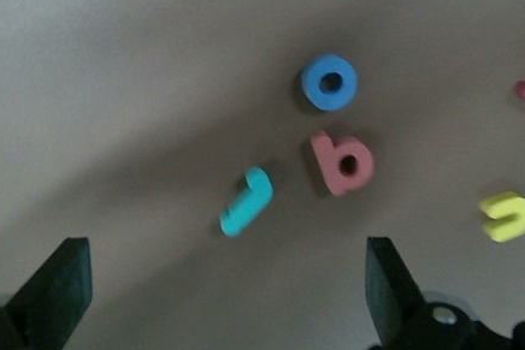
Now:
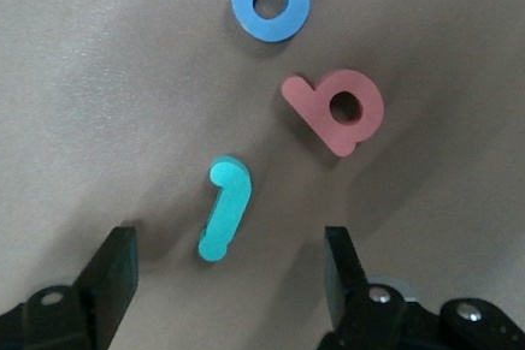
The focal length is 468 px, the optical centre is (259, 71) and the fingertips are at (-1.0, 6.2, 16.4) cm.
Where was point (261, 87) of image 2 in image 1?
[299, 132]
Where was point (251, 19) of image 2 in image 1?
[313, 91]
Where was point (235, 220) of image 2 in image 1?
[253, 214]
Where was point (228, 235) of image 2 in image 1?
[244, 221]
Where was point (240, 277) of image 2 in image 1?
[238, 248]
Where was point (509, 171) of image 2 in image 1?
[425, 233]
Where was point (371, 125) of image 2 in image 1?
[359, 181]
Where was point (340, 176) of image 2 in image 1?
[325, 205]
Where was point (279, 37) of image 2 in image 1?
[327, 108]
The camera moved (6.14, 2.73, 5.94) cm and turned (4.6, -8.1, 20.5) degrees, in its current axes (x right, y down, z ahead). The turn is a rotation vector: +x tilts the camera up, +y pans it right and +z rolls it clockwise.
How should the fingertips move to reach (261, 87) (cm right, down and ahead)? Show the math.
In image 1: (299, 132)
Lens distortion: small
Corrected for the turn = (299, 132) rotated by (-4.6, 8.1, -20.5) degrees = (393, 141)
Shift in x = 393 - 261 = 132 px
Pixels from centre = 393 - 259 = 134 px
Depth = (focal length * move right - pixels from centre * move ahead) / shift = (468 * 6.14 - 134 * 5.94) / 132 = (2873.52 - 795.96) / 132 = 2077.56 / 132 = 15.7 cm
Right of the camera = (x - centre x) * depth / focal length = (261 - 259) * 15.7 / 468 = 0.1 cm
Down from the camera = (y - centre y) * depth / focal length = (87 - 71) * 15.7 / 468 = 0.5 cm
Offset = (right, down, depth) - fingertips = (0.1, 0.5, 15.7) - (-1.0, 6.2, 16.4) = (1.1, -5.7, -0.7) cm
Between the fingers? no
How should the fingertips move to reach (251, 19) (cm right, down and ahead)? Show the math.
In image 1: (313, 91)
Lens distortion: small
Corrected for the turn = (313, 91) rotated by (-4.6, 8.1, -20.5) degrees = (391, 96)
Shift in x = 391 - 251 = 140 px
Pixels from centre = 391 - 259 = 132 px
Depth = (focal length * move right - pixels from centre * move ahead) / shift = (468 * 6.14 - 132 * 5.94) / 140 = (2873.52 - 784.08) / 140 = 2089.44 / 140 = 14.9 cm
Right of the camera = (x - centre x) * depth / focal length = (251 - 259) * 14.9 / 468 = -0.3 cm
Down from the camera = (y - centre y) * depth / focal length = (19 - 71) * 14.9 / 468 = -1.7 cm
Offset = (right, down, depth) - fingertips = (-0.3, -1.7, 14.9) - (-1.0, 6.2, 16.4) = (0.7, -7.9, -1.5) cm
Between the fingers? no
